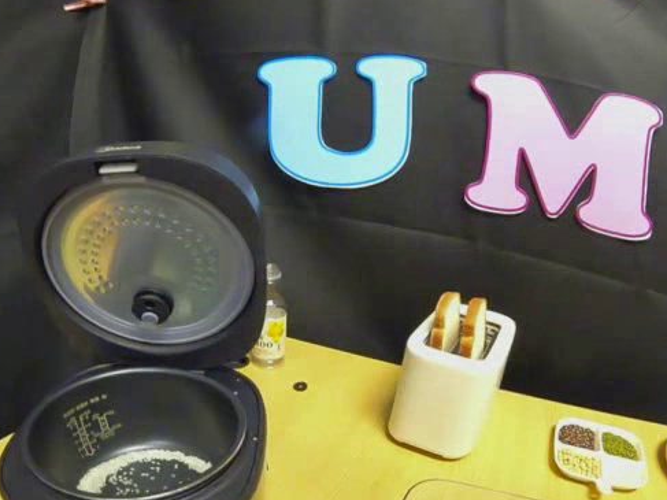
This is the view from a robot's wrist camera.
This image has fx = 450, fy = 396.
The picture puts the point at column 180, row 474 at a depth of 15.3 inches.
The distance between the lens and the point at column 99, row 210 is 13.8 inches.
The camera is separated from the point at column 114, row 119 by 39.0 inches.
The direct distance between the point at column 155, row 307 and the point at column 114, row 119 works out to 32.9 inches.
